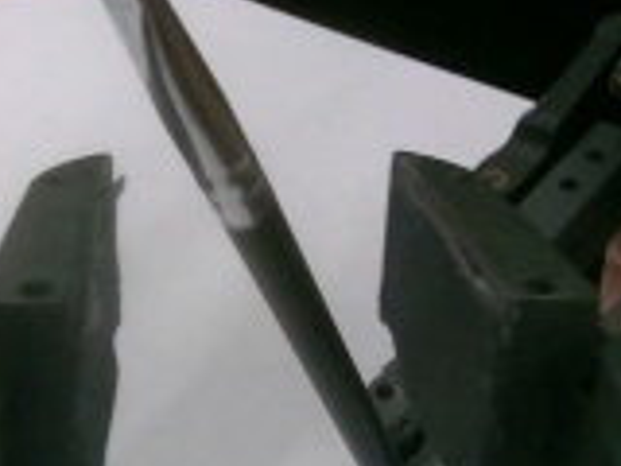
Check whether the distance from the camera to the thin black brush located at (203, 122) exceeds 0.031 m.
yes

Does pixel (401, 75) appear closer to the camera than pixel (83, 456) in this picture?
no

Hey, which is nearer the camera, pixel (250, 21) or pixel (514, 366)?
pixel (514, 366)

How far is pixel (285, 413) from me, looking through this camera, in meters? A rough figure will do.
0.26 m

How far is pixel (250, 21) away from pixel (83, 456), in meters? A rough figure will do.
0.47 m

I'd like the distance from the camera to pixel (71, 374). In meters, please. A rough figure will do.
0.07 m

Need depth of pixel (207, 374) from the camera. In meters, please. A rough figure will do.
0.27 m

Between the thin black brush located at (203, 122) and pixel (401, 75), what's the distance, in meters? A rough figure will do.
0.43 m

